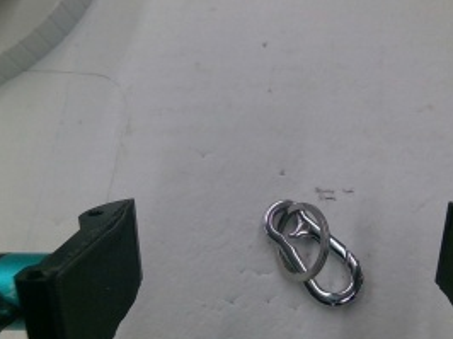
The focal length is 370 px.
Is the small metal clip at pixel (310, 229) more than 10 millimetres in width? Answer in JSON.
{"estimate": true}

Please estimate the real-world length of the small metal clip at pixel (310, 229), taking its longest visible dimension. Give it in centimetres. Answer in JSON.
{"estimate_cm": 4.9}

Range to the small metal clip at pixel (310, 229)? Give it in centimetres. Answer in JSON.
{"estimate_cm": 15.3}

